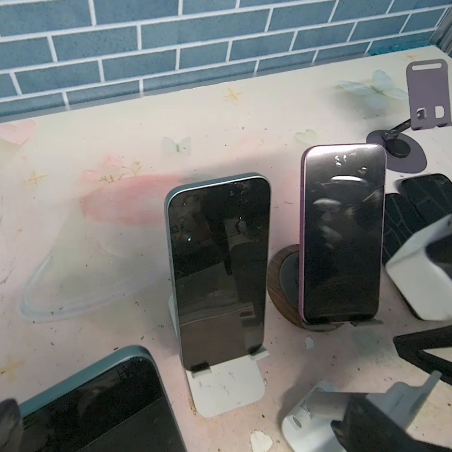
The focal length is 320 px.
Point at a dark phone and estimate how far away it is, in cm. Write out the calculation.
Position in the image: (342, 170)
Edge pixels: (340, 322), (344, 144)
Size in the image = √((344 − 340)² + (322 − 144)²) = 178 px
Real size ≈ 14.4 cm
Depth = focal length × real size ÷ size in the image = 320 × 14.4 ÷ 178 = 25.9 cm
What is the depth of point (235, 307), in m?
0.242
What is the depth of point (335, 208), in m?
0.273
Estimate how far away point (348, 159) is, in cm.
26.8
